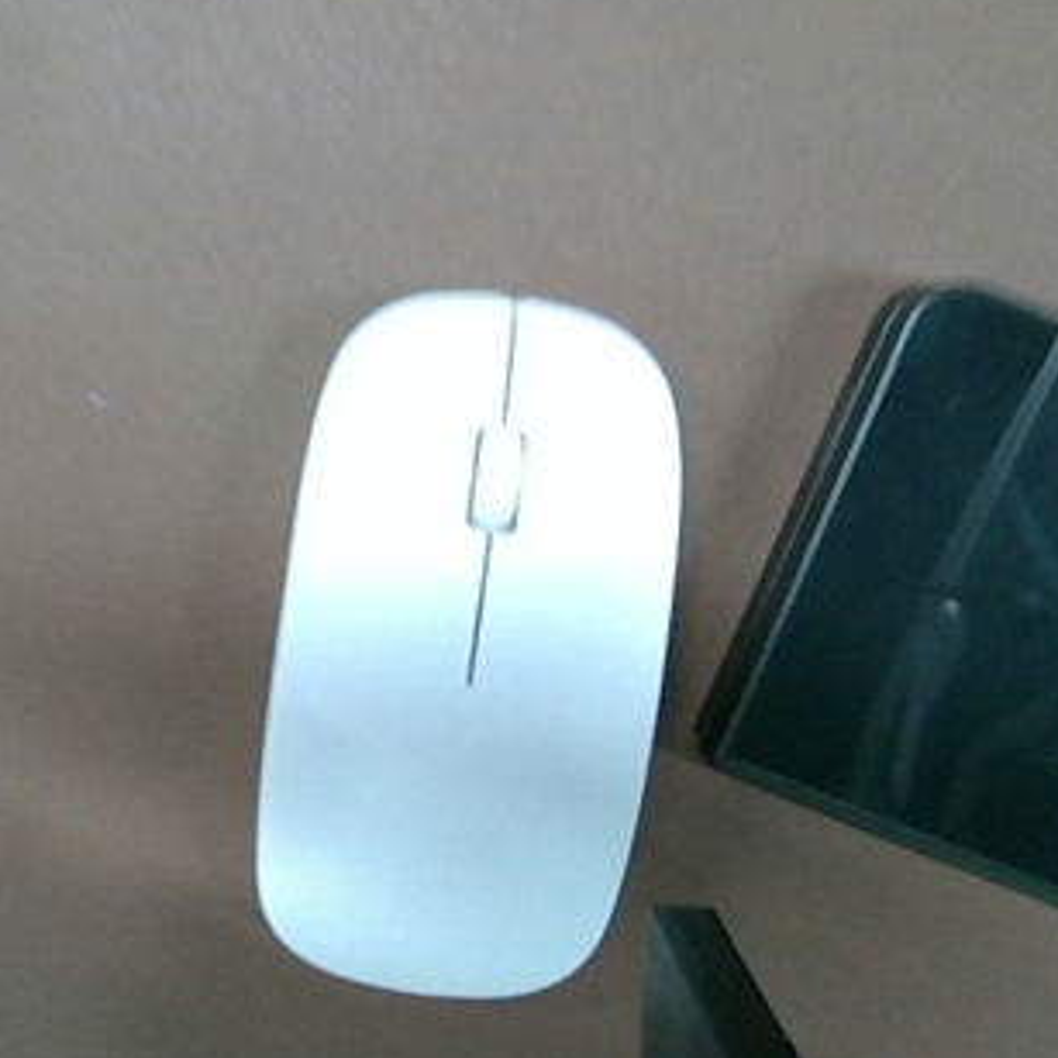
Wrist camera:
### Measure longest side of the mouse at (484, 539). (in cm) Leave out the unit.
11.0

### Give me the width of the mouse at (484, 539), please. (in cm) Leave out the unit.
5.7

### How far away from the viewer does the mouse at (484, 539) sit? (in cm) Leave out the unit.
19.8

